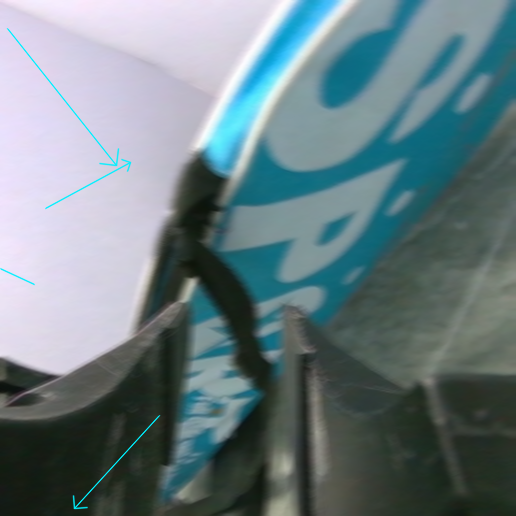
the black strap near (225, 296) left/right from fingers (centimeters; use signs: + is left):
0.6
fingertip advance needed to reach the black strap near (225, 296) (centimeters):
2.4
